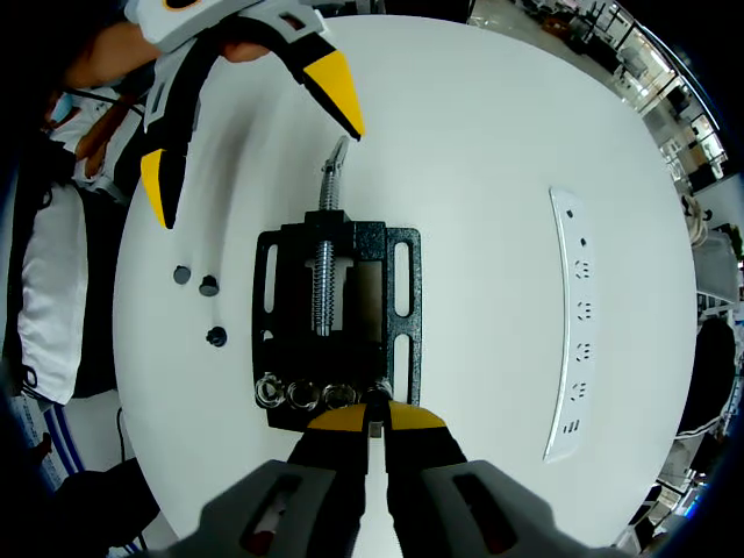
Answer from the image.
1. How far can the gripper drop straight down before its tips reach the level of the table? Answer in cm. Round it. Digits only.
6
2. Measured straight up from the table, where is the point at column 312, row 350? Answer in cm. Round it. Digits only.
4
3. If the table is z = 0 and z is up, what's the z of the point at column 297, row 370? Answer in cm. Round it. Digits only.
4
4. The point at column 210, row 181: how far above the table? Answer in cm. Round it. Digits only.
0
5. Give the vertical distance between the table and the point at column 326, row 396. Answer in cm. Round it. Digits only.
5
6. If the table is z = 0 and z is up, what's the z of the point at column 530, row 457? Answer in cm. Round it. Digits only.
0
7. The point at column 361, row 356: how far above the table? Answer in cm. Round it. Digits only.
4
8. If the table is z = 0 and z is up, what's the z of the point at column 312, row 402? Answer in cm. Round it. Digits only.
5
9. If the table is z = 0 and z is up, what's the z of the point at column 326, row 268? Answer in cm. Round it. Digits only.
4
